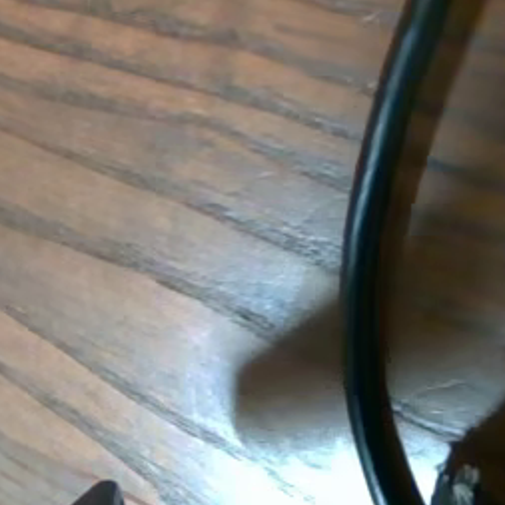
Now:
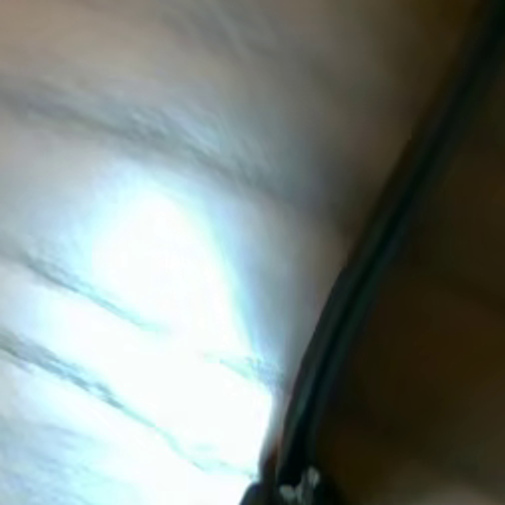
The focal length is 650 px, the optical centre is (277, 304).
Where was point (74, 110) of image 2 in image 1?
[49, 223]
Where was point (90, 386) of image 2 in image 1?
[81, 432]
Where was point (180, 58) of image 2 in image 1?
[107, 184]
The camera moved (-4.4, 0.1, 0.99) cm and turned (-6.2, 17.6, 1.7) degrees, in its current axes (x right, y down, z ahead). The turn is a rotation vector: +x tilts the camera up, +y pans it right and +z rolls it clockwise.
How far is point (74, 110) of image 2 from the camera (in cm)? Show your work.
In image 1: (49, 223)
Lens distortion: small
With the camera's turn undone = (49, 223) rotated by (6.2, -17.6, -1.7) degrees = (-225, 140)
Parallax in x = -225 - 74 = -299 px
Pixels from centre = -225 - 277 = -502 px
Depth = (focal length × move right - pixels from centre × move ahead) / parallax = (650 × (-4.4) - (-502) × 0.99) / (-299) = (-2860 - (-496.98)) / (-299) = -2363.02 / (-299) = 7.9 cm
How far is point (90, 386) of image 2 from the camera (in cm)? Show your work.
In image 1: (81, 432)
Lens distortion: small
With the camera's turn undone = (81, 432) rotated by (6.2, -17.6, -1.7) degrees = (-158, 384)
Parallax in x = -158 - 90 = -248 px
Pixels from centre = -158 - 277 = -435 px
Depth = (focal length × move right - pixels from centre × move ahead) / parallax = (650 × (-4.4) - (-435) × 0.99) / (-248) = (-2860 - (-430.65)) / (-248) = -2429.35 / (-248) = 9.8 cm
